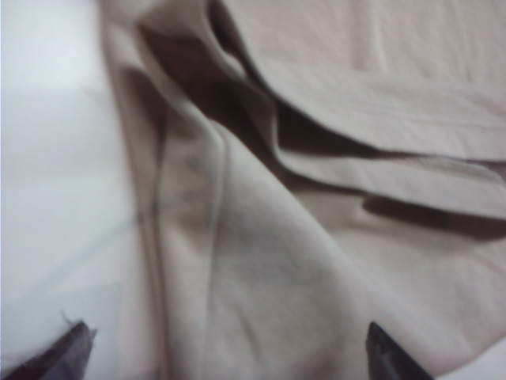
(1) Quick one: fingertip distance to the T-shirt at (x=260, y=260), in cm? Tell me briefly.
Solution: The separation between the fingertips and the T-shirt at (x=260, y=260) measures 3.2 centimetres.
